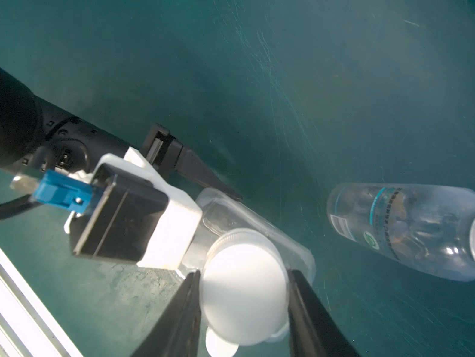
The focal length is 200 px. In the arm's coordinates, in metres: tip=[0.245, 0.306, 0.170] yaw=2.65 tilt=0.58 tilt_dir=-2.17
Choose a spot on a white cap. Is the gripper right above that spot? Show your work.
White cap: pixel (243, 279)
Spot straight below the gripper: (237, 285)
Error right in the picture: about 0.002 m
Error up in the picture: about 0.007 m
Picture right, in the arm's axes = (cos(yaw), sin(yaw)) = (cos(2.65), sin(2.65)) = (-0.882, 0.472)
Picture up, in the arm's axes = (-sin(yaw), cos(yaw)) = (-0.472, -0.882)
Move = error right * picture right + error up * picture up = 0.002 * (-0.882, 0.472) + 0.007 * (-0.472, -0.882) = (-0.005, -0.005) m
New position = tip + move = (0.245, 0.306) + (-0.005, -0.005) = (0.240, 0.301) m
Length of the move = sqrt((-0.005)^2 + (-0.005)^2) = 0.007 m
Lined up (within 0.02 m)? 0.007 < 0.02, so yes
